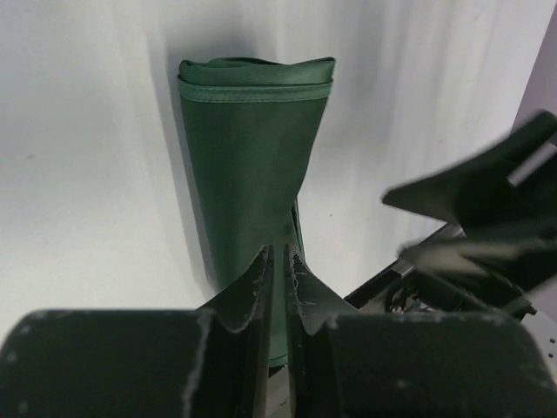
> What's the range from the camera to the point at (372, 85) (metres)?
Approx. 0.288 metres.
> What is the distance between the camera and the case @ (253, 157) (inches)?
Approx. 7.1 inches.
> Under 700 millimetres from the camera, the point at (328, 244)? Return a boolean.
True
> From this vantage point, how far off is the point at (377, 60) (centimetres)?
Approx. 27.8 centimetres.
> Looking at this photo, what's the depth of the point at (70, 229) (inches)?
Approx. 6.7 inches.
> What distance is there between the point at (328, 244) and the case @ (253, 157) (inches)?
Approx. 7.3 inches.
